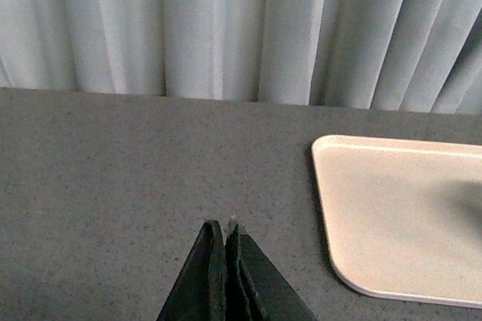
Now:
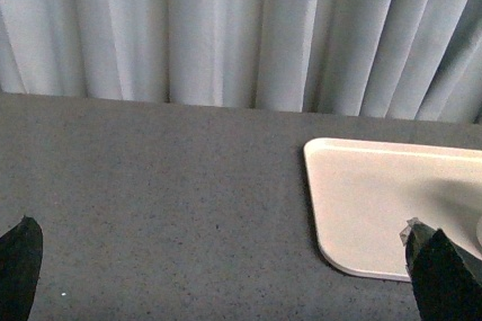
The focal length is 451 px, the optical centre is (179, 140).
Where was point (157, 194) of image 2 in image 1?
[151, 201]
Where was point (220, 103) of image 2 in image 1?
[220, 95]
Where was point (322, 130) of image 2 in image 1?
[331, 125]
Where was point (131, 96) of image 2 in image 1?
[124, 88]
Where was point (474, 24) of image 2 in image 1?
out of view
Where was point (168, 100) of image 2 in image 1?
[164, 93]
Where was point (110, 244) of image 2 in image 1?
[99, 261]
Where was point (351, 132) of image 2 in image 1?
[362, 127]
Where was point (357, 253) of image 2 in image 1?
[374, 269]
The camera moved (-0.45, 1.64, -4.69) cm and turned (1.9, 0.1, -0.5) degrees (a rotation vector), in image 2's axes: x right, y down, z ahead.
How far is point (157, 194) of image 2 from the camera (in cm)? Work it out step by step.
Same point in image 1: (151, 201)
Lens distortion: small
Without the rotation = (151, 201) rotated by (-1.9, -0.1, 0.5) degrees = (149, 216)
Parallax in y = 216 - 194 = 22 px
Pixels from centre = 216 - 140 = 76 px
Depth = (focal length * move down - pixels from centre * move ahead) / parallax = (451 * 1.64 - 76 * (-4.69)) / 22 = (739.64 - (-356.44)) / 22 = 1096.08 / 22 = 49.8 cm
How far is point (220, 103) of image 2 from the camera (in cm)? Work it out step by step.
Same point in image 1: (220, 95)
Lens distortion: small
Without the rotation = (220, 95) rotated by (-1.9, -0.1, 0.5) degrees = (219, 110)
Parallax in y = 110 - 103 = 7 px, too small to triangulate
Depth ≈ 69.7 cm
